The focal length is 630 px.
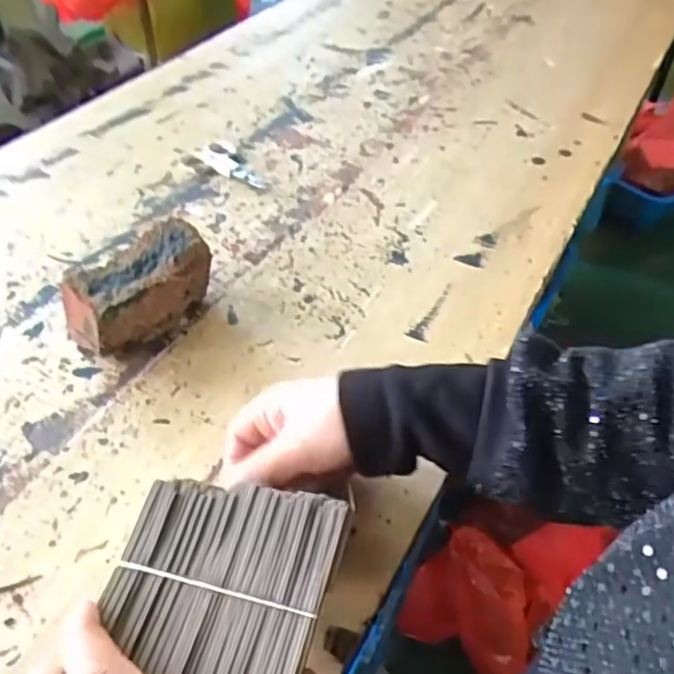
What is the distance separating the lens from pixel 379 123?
0.748m

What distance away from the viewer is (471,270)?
0.559 meters

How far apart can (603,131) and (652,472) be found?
0.521m

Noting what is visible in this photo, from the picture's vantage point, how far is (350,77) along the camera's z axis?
84.3cm

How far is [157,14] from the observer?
6.369 ft

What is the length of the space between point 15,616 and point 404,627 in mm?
883

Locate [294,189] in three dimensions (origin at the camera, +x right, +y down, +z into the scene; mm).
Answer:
(-44, -150, 647)

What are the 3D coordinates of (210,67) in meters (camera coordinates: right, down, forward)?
(-0.171, -0.366, 0.863)

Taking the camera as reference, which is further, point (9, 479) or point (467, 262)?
point (467, 262)

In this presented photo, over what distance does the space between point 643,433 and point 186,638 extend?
0.764 ft

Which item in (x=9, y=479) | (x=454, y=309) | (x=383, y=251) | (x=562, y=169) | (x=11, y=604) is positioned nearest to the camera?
(x=11, y=604)

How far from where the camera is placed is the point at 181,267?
0.481m

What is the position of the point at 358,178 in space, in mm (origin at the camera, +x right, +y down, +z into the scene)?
(23, -166, 662)

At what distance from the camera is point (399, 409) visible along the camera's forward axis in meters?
0.338

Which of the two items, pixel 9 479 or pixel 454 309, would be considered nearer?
pixel 9 479

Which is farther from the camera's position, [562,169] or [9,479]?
[562,169]

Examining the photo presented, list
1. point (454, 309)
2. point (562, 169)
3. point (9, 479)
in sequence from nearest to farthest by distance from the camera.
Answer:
point (9, 479)
point (454, 309)
point (562, 169)

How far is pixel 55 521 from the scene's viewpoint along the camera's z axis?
388mm

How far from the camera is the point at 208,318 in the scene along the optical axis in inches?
20.12

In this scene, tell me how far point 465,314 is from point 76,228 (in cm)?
37.0

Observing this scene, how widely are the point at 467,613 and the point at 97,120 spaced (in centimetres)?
91.6

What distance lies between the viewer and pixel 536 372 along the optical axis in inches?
12.60

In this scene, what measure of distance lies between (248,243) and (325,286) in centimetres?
9.3
